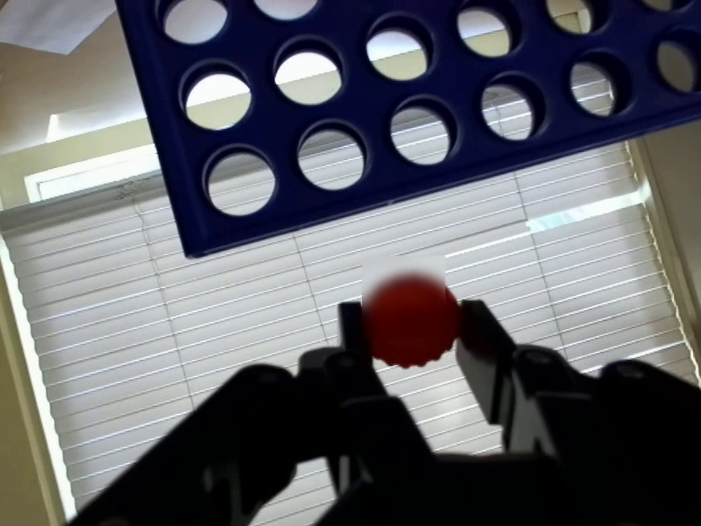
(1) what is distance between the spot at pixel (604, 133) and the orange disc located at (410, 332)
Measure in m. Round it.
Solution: Approximately 0.11 m
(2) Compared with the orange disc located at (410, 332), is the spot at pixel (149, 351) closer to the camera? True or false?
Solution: False
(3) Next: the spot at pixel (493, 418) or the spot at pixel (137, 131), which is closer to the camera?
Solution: The spot at pixel (493, 418)
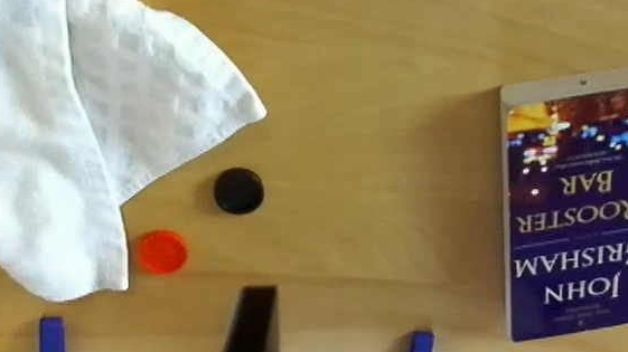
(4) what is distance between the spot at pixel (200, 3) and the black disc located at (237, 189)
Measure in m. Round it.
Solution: Approximately 0.12 m
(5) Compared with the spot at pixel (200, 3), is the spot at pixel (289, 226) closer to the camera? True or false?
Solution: False
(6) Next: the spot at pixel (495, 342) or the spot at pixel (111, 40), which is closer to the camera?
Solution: The spot at pixel (111, 40)
